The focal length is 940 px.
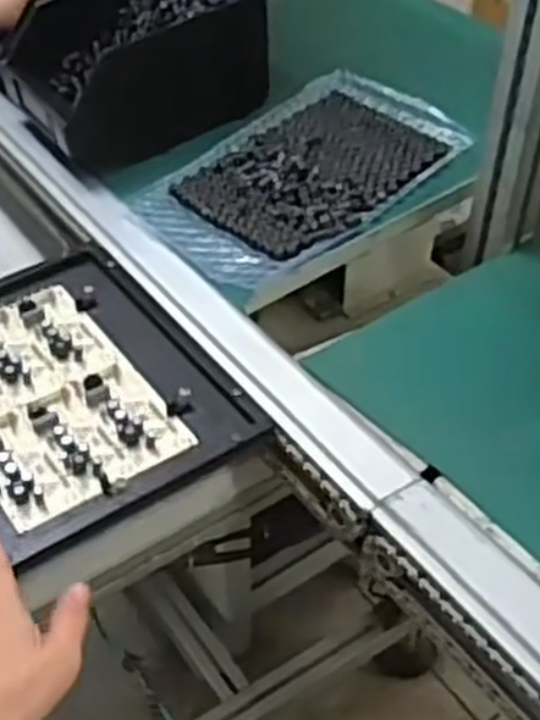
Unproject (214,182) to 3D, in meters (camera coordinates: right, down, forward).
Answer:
(-0.050, -0.152, 0.811)

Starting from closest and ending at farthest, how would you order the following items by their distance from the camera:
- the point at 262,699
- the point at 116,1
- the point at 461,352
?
the point at 461,352, the point at 116,1, the point at 262,699

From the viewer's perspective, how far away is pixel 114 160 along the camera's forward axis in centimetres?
82.3

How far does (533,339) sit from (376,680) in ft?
2.082

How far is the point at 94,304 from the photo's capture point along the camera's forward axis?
28.48 inches

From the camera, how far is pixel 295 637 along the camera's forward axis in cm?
126.9

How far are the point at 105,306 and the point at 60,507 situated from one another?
0.616 feet

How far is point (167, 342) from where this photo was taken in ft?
2.292

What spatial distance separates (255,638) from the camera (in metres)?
1.279

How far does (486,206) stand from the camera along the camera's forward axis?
790mm

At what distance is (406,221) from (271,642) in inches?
28.15

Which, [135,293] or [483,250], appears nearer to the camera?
[135,293]

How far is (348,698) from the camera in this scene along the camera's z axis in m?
1.181

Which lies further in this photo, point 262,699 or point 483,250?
point 262,699

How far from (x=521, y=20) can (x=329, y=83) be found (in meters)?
0.245

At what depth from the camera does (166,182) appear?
81.8cm

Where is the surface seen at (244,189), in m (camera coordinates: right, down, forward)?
(-0.023, -0.144, 0.800)

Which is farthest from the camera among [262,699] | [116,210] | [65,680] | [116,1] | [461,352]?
[262,699]

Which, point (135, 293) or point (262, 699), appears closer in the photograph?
point (135, 293)

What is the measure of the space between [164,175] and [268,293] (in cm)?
17.1

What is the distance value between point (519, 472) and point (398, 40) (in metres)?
0.644

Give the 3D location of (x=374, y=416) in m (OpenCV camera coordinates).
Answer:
(0.073, 0.042, 0.682)

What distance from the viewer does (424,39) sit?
3.611ft
